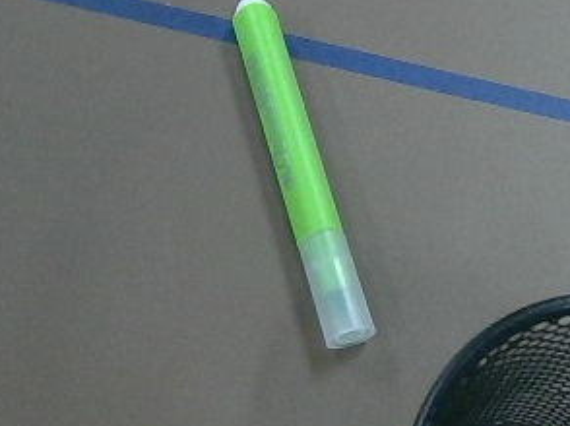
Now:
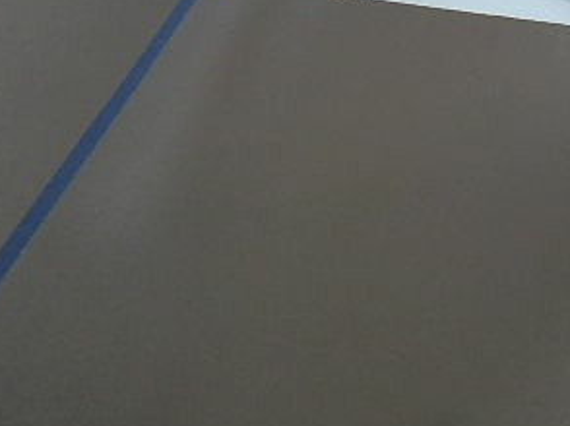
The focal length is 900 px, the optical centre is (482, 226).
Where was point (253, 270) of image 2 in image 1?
out of view
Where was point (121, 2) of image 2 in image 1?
out of view
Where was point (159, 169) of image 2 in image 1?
out of view
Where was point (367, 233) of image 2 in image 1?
out of view
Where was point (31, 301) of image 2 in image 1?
out of view
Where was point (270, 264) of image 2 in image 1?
out of view
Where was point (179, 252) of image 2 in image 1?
out of view
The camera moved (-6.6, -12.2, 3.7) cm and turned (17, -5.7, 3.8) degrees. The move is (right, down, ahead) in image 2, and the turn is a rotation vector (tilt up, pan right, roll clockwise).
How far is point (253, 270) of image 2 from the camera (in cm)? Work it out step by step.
Same point in image 1: out of view, so can't triangulate
Estimated depth ≈ 42.7 cm
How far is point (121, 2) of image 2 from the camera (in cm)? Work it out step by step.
Same point in image 1: out of view, so can't triangulate
Estimated depth ≈ 57.4 cm
